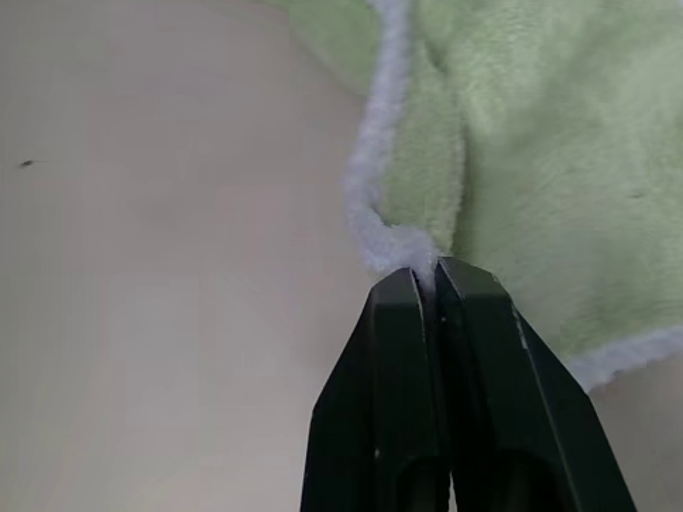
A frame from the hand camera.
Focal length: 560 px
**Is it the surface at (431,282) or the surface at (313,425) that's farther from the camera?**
The surface at (431,282).

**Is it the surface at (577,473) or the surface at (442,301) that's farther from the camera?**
The surface at (442,301).

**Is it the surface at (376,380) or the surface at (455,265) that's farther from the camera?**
The surface at (455,265).

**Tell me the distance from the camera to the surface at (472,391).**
About 0.065 meters.

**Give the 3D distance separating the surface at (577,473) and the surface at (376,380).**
About 0.023 meters.

